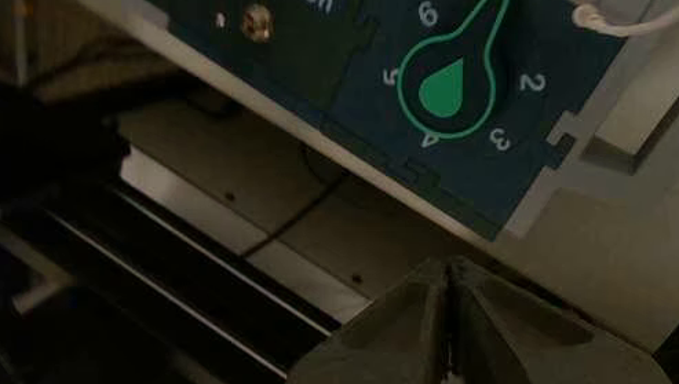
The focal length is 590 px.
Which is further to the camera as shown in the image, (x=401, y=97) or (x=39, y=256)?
(x=39, y=256)

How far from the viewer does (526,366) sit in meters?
0.079

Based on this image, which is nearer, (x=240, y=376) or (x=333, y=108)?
(x=333, y=108)

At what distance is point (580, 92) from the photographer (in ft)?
0.735

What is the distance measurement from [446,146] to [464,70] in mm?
45

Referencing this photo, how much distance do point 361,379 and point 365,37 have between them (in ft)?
0.670

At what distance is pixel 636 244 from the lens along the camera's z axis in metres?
0.317

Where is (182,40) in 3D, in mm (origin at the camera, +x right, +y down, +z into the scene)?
(-79, -78, 309)

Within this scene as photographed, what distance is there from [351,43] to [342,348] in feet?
0.649

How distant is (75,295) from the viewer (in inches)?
15.96

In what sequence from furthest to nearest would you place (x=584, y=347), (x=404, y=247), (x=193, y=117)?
(x=193, y=117)
(x=404, y=247)
(x=584, y=347)

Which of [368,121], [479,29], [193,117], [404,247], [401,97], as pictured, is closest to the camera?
[479,29]

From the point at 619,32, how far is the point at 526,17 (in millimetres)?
42

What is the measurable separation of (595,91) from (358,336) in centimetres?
17.3

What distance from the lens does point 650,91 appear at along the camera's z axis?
28.0 centimetres

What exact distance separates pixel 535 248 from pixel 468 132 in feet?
0.485

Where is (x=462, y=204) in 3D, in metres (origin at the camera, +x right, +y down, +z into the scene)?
(0.057, 0.006, 0.266)

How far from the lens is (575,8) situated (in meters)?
0.214

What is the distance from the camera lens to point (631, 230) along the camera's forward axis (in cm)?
31.6

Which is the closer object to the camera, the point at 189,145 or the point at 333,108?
the point at 333,108

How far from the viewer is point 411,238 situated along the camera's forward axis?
587 millimetres

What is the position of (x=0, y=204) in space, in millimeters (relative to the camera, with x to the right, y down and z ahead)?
(-222, 8, 417)

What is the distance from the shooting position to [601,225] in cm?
32.3
